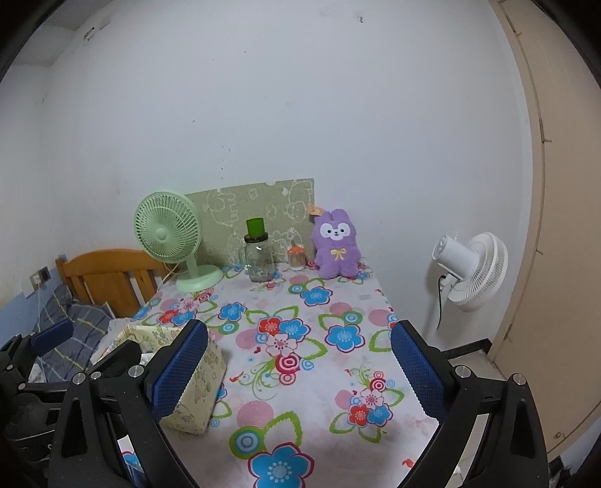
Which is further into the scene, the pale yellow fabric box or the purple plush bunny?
The more distant is the purple plush bunny.

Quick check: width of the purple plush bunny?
12.6 cm, roughly.

